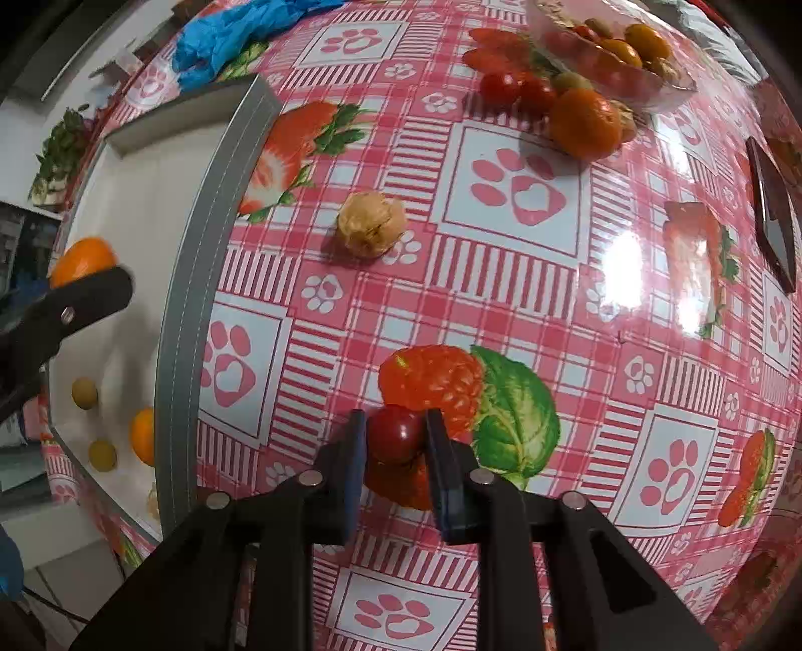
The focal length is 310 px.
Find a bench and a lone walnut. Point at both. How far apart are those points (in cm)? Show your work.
Bench: pixel (502, 301), depth: about 13.2 cm
Lone walnut: pixel (371, 224), depth: about 12.5 cm
Gap in the image plane: about 6.6 cm
Depth gap = 13.2 - 12.5 = 0.7 cm
Total distance = sqrt(gap in the image plane^2 + depth gap^2) = sqrt(6.6^2 + 0.7^2) = 6.6 cm
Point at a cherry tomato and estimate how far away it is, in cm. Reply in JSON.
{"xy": [396, 433], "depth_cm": 11.1}
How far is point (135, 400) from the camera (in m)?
0.161
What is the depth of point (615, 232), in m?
0.123
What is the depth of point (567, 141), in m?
0.119
